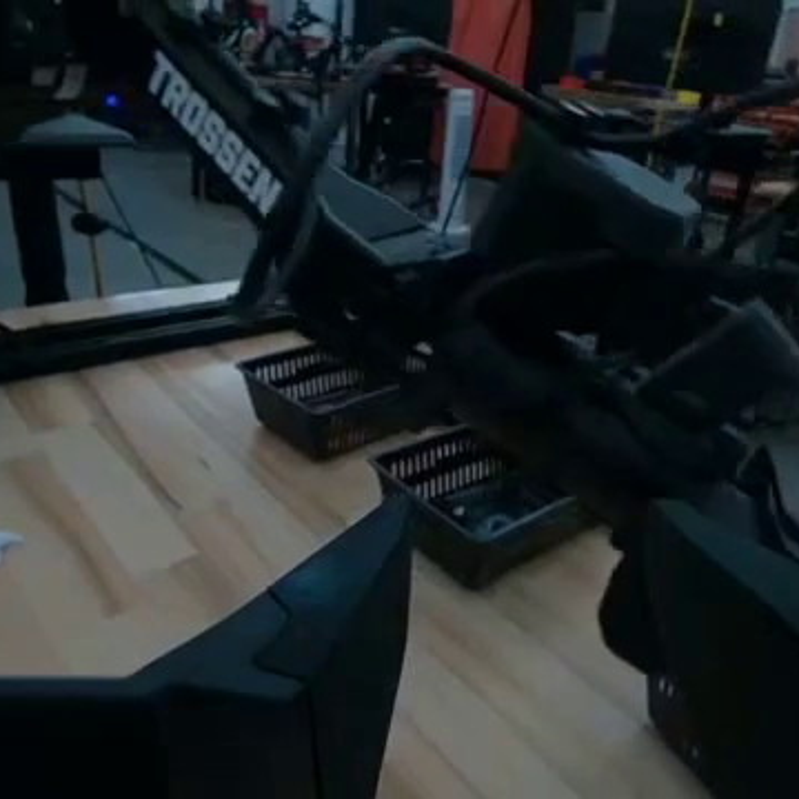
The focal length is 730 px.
The distance separating the black bin at (484, 496) from the fingertips is 44.4 centimeters.
